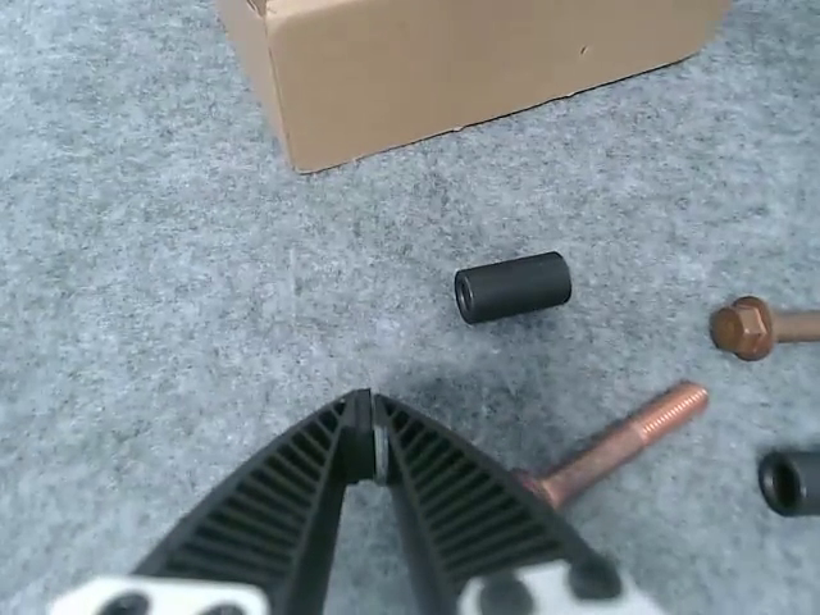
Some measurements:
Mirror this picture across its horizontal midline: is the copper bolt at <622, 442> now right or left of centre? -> Right.
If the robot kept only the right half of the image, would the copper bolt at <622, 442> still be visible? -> Yes.
